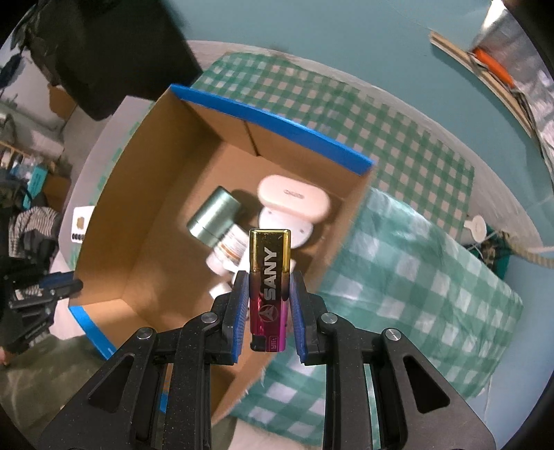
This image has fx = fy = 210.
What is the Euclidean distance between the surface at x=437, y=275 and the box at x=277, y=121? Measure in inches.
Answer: 11.0
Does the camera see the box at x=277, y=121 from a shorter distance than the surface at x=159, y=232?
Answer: Yes
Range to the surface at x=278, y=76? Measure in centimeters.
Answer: 67.3
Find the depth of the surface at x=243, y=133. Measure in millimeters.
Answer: 222
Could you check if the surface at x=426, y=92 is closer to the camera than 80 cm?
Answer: Yes
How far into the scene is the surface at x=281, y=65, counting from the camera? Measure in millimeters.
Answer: 665
